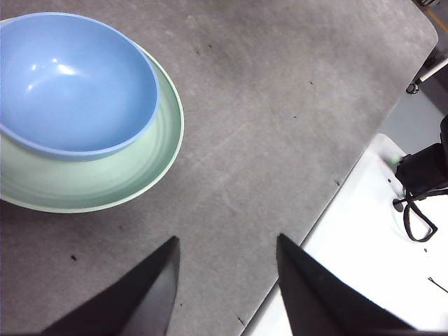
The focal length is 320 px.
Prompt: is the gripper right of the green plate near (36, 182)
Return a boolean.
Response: True

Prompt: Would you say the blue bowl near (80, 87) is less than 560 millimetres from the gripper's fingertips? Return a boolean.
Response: True

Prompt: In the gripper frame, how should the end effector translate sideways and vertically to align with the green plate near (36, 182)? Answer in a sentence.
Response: It's 156 millimetres left and 30 millimetres down in the gripper's frame.

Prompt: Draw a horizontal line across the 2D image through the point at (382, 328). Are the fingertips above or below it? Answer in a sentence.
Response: In the 2D image, the fingertips are above the point at (382, 328).

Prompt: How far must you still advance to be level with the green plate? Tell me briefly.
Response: Around 132 millimetres forward.

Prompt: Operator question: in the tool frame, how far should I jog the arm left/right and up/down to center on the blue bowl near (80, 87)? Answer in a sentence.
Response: The alignment correction needed for the blue bowl near (80, 87) in the gripper frame is 145 millimetres left and 37 millimetres up.

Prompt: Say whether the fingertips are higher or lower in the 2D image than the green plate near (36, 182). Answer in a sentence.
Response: The fingertips are lower in the 2D image.

